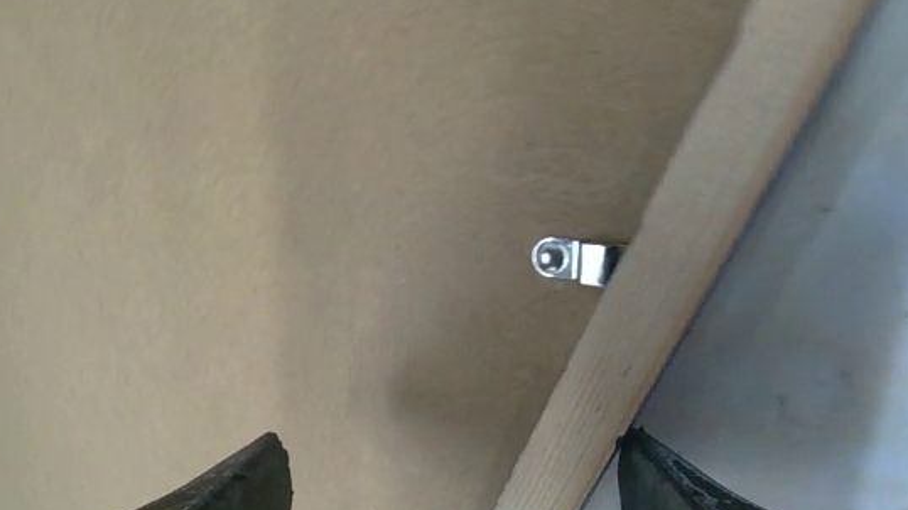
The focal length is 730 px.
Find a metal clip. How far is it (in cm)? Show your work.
Location: (569, 259)
Opposite edges: (531, 255), (615, 267)
Apparent span = √((615 - 531)² + (267 - 255)²) = 85 px
Actual span ≈ 1.7 cm
Depth = focal length × actual span / apparent span = 730 × 1.7 / 85 = 14.6 cm
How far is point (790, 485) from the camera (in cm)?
13.9
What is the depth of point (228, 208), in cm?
18.1
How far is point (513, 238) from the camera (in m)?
0.149
